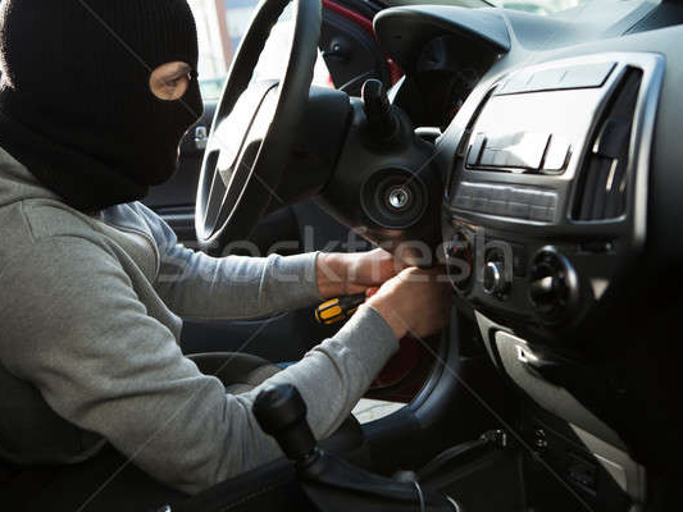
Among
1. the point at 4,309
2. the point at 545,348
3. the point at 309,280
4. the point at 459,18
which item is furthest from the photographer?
the point at 309,280

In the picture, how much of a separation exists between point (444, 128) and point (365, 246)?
60 centimetres

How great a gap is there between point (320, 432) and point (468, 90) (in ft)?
2.25

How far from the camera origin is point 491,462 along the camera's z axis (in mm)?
1265

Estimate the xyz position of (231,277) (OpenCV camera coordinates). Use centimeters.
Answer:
(-22, 4, 132)

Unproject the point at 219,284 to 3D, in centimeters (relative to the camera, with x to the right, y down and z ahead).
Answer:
(-24, 6, 131)

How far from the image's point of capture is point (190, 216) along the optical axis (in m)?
2.26

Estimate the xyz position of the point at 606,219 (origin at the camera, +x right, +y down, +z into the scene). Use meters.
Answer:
(0.29, -0.04, 0.73)

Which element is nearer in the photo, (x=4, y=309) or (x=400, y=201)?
(x=4, y=309)

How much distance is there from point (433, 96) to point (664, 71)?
612 millimetres

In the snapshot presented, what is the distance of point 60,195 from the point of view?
82 centimetres

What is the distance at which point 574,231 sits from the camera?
2.47 ft

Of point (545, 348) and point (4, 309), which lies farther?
point (545, 348)

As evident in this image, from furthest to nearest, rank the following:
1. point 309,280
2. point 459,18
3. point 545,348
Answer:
point 309,280 > point 459,18 > point 545,348

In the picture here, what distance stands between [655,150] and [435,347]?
84cm

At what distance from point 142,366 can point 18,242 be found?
7.7 inches

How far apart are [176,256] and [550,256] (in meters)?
0.77

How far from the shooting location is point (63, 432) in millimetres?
829

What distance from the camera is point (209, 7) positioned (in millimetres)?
2343

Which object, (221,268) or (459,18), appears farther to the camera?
(221,268)

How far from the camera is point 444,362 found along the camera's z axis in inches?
54.9

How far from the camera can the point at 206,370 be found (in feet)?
3.77

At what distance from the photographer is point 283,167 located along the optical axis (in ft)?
2.95
